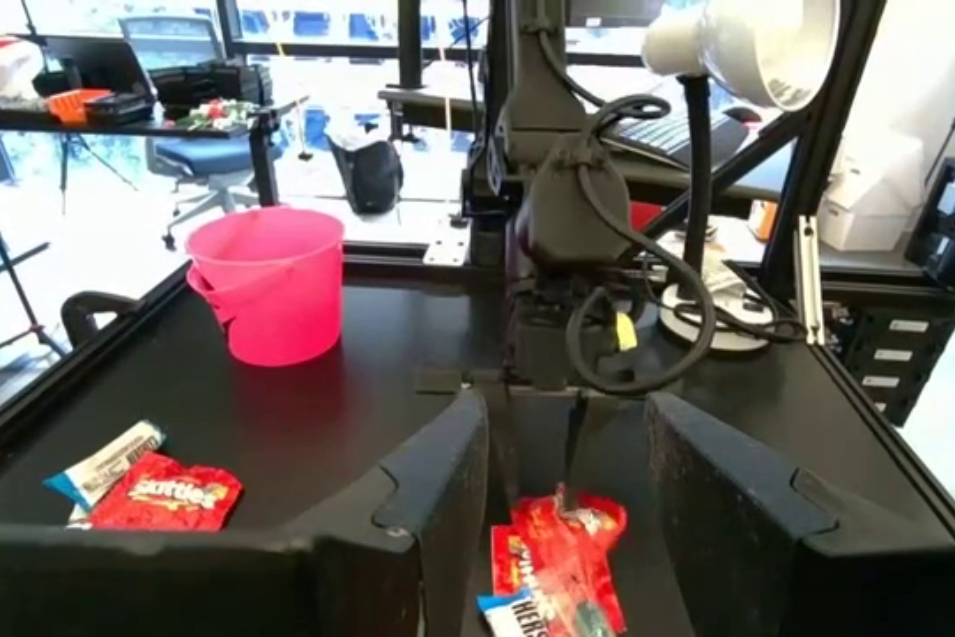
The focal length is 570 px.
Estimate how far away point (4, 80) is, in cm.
189.1
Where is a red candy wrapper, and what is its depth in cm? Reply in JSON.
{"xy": [167, 496], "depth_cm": 39.0}
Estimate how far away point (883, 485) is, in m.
0.441
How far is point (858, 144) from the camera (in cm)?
294.2
